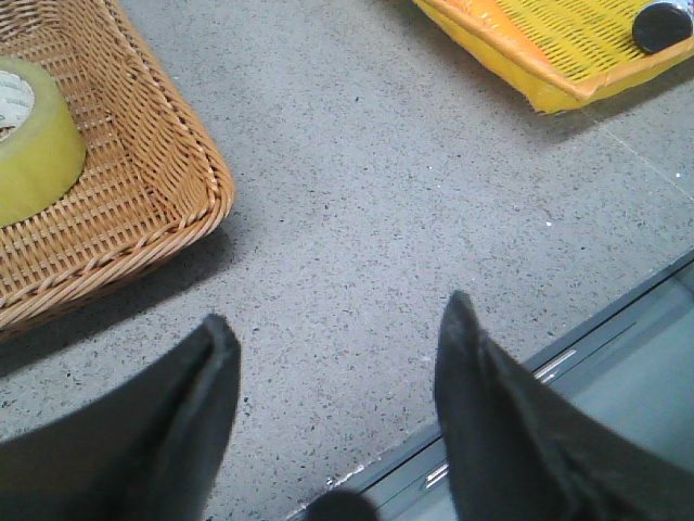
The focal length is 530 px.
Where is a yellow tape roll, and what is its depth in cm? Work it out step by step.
Position in the image: (41, 145)
Edges: (42, 70), (42, 208)
Apparent size = 208 − 70 = 138 px
Physical size ≈ 8.9 cm
Distance from the camera = focal length × physical size ÷ apparent size = 530 × 8.9 ÷ 138 = 34.2 cm
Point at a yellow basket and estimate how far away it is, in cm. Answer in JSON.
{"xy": [577, 56], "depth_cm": 47.1}
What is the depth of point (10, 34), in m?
0.445
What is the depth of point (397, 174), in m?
0.395
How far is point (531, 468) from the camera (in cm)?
7.7
